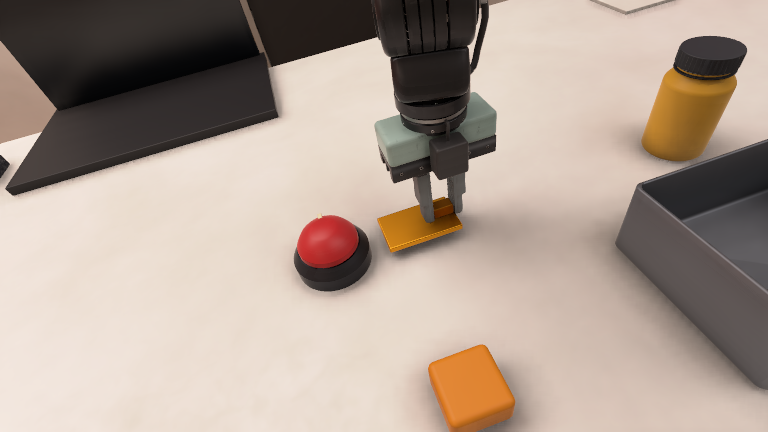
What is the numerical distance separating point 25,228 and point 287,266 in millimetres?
468

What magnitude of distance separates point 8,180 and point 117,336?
0.531 metres

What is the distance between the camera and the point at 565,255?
0.429 m

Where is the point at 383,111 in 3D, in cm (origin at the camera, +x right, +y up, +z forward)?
(-0.1, 18.4, 69.9)

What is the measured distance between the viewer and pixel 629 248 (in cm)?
40.4

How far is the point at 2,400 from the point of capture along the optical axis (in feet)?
1.357

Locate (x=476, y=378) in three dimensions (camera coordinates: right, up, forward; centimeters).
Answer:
(7.4, -13.0, 31.9)

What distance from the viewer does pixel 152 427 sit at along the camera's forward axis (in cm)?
36.9

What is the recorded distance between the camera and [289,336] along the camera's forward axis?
16.26 inches

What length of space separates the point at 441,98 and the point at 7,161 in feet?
2.945

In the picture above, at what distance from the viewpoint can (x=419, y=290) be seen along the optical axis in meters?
0.427

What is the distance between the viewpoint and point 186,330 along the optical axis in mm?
439

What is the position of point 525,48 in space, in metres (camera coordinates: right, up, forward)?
(0.278, 0.329, 0.782)

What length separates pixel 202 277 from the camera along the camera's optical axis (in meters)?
0.491

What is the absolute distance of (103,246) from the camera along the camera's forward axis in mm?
562

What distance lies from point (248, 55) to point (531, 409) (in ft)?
2.982

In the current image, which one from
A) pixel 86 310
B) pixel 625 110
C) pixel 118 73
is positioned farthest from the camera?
pixel 118 73

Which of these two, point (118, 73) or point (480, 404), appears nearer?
point (480, 404)

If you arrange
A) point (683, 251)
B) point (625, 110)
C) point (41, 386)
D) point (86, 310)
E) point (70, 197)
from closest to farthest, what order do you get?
1. point (683, 251)
2. point (41, 386)
3. point (86, 310)
4. point (625, 110)
5. point (70, 197)

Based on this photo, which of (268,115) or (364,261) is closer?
(364,261)

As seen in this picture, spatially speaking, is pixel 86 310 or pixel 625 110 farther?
pixel 625 110

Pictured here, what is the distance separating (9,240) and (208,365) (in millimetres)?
457

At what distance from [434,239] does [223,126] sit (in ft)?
1.546
